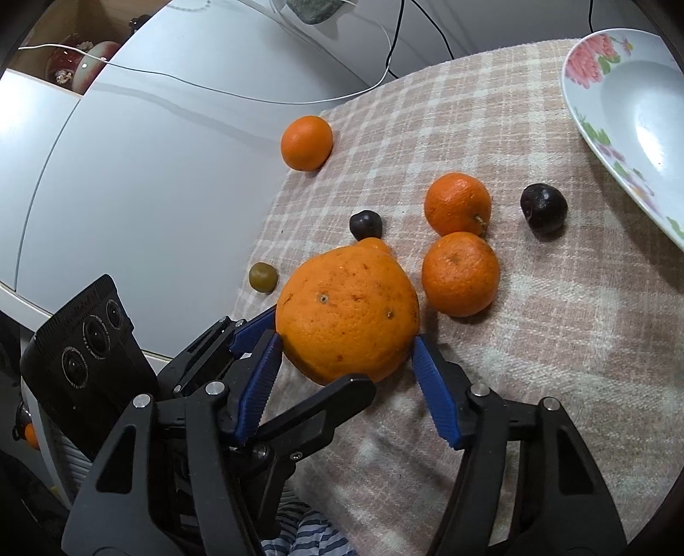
**Question:** need distance the green-yellow fruit @ (263, 277) to the big orange @ (349, 314)
(in cm)
**Answer:** Measured point to point, the green-yellow fruit @ (263, 277) and the big orange @ (349, 314) are 19.2cm apart.

**Question:** Can you estimate how wide the green-yellow fruit @ (263, 277) actually is (cm)?
**Answer:** The width across the green-yellow fruit @ (263, 277) works out to 3.5cm.

